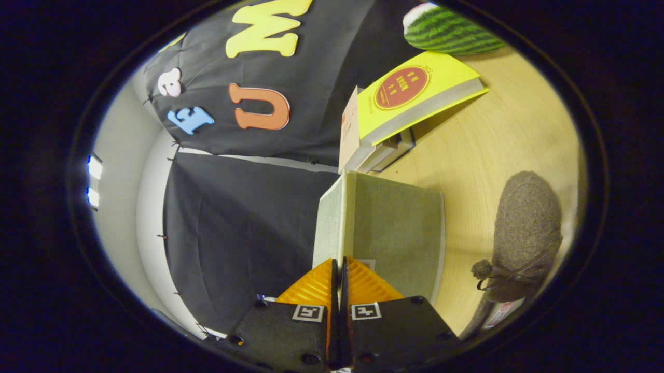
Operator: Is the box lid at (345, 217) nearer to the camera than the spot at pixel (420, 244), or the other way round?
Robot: the box lid at (345, 217)
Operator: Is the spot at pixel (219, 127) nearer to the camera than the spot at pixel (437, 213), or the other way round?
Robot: the spot at pixel (437, 213)
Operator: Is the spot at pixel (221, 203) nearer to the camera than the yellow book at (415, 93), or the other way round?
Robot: the yellow book at (415, 93)
